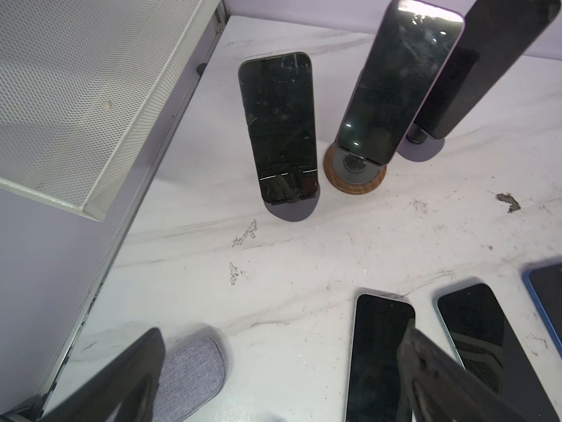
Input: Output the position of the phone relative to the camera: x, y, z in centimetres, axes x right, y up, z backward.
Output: (-0.6, 8.1, -24.9)
